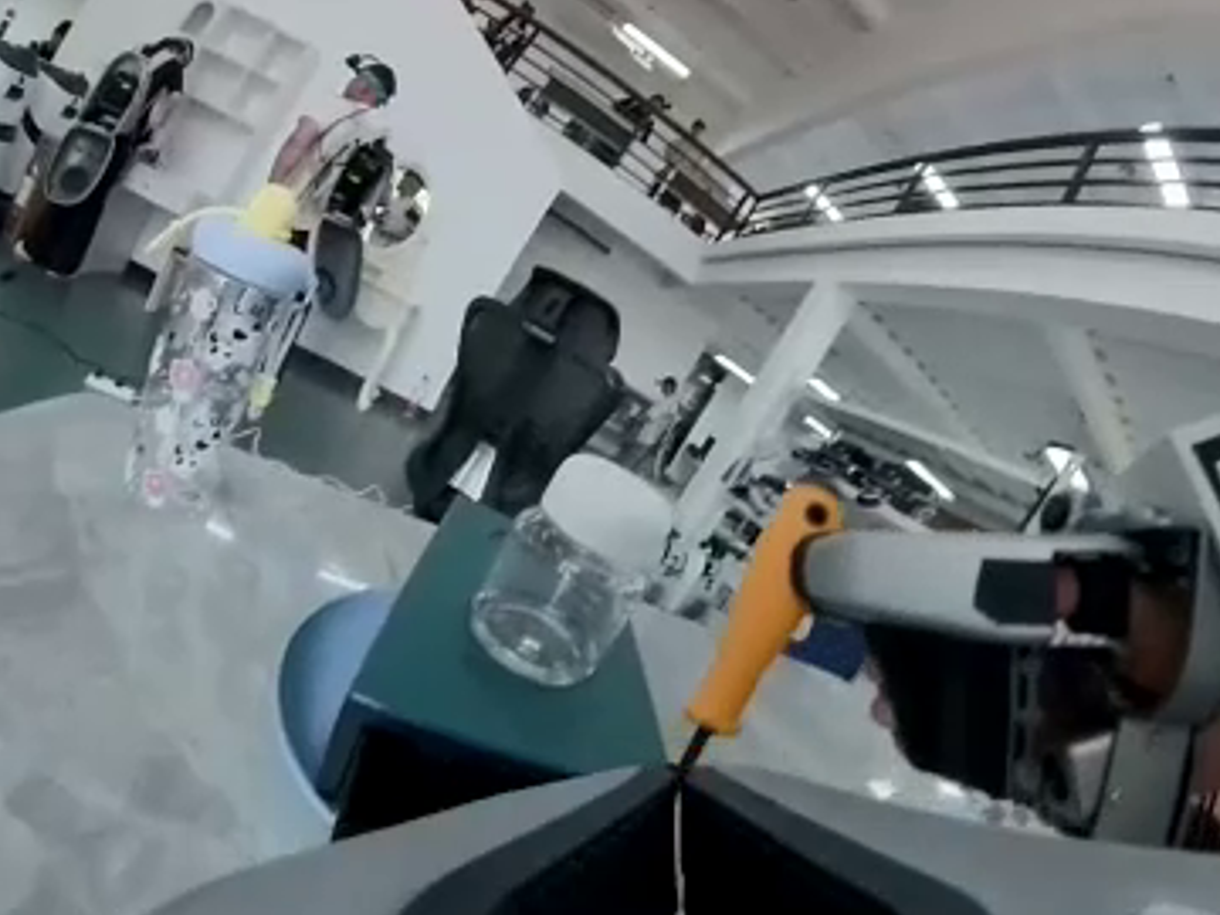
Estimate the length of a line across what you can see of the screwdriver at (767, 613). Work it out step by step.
Physical size ≈ 8.9 cm
Opposite edges: (716, 738), (819, 487)
Size in the image = √((819 - 716)² + (738 - 487)²) = 271 px
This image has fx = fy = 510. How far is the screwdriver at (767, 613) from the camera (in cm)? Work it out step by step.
Depth = focal length × physical size / size in the image = 510 × 8.9 / 271 = 16.7 cm
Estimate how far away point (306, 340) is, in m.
2.976
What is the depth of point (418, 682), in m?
0.195
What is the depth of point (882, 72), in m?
4.185
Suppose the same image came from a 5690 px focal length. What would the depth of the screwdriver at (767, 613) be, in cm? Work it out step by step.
Depth = focal length × physical size / size in the image = 5690 × 8.9 / 271 = 186.9 cm
